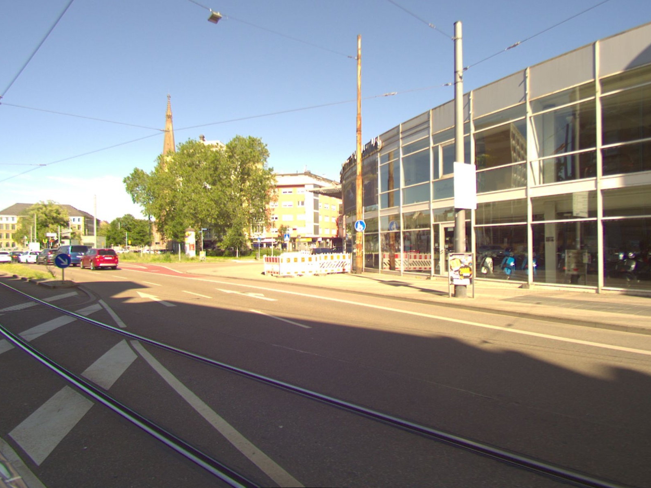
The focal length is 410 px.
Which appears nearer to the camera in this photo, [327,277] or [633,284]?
[633,284]

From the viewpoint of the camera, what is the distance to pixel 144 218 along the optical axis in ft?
218

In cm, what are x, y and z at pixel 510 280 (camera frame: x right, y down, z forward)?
(635, 123, 1440)

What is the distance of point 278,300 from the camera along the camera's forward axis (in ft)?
39.9

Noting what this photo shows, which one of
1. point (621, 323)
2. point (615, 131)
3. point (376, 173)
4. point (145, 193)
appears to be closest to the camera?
point (621, 323)

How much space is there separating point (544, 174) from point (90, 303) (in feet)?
49.1

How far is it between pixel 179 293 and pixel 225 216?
51.0 metres

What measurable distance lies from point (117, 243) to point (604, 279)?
72.4m

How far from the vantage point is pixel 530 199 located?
14543 mm

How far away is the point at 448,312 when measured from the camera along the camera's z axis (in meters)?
9.69

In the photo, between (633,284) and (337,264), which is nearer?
(633,284)

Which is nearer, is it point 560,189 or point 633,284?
point 633,284

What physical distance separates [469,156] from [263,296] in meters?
14.5

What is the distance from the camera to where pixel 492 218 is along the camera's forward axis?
1680 centimetres

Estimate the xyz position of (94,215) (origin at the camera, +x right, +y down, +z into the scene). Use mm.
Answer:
(-38057, -4628, 64704)

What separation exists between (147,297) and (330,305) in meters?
6.14

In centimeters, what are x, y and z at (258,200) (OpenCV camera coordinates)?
(-1070, -675, 6386)

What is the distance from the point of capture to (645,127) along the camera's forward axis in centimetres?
1740

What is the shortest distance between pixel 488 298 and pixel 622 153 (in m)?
16.2

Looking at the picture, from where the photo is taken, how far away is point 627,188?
40.1ft

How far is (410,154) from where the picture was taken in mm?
19087

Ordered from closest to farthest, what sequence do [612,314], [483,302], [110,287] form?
[612,314] → [483,302] → [110,287]

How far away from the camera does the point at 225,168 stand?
2421 inches
